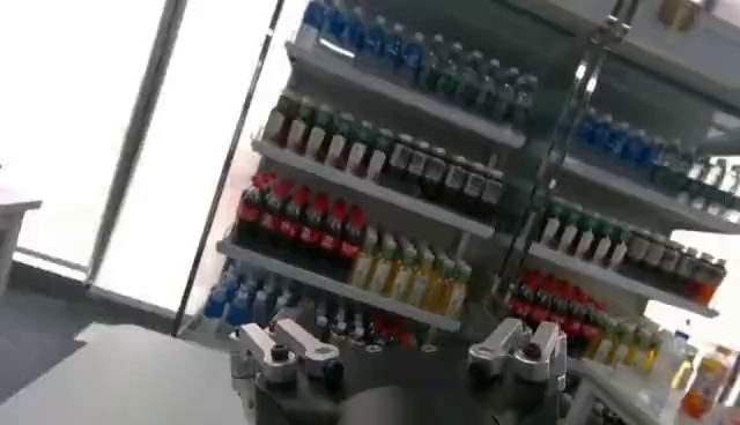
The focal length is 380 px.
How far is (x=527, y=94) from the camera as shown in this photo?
1389mm

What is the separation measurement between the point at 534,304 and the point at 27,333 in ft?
6.645

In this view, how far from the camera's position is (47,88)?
1.775 metres

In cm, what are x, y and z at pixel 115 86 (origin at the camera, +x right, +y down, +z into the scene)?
(-121.4, -62.4, 179.3)

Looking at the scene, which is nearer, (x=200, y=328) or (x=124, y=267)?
(x=200, y=328)

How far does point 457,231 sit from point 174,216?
4.466 feet

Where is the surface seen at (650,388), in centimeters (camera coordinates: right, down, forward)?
(77.8, 47.7, 105.4)

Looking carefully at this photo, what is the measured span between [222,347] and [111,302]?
106.6 centimetres

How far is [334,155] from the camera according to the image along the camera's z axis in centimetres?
130.8

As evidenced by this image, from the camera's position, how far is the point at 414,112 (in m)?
1.470

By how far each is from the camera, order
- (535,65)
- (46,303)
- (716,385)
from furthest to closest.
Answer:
(46,303)
(535,65)
(716,385)

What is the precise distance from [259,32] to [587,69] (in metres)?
1.406

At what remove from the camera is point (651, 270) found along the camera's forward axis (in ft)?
4.873

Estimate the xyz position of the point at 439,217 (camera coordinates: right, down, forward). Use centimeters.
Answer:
(24.0, 0.0, 133.2)

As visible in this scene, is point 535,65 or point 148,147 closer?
point 535,65

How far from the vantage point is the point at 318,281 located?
51.08 inches

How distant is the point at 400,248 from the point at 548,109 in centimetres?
70.0

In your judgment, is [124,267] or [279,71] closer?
[279,71]

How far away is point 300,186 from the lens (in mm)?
1493

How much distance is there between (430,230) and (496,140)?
0.512 metres

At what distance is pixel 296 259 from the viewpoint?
1.322 meters

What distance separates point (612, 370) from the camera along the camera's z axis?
3.969 feet

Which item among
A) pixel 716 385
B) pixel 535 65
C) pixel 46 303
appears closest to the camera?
pixel 716 385
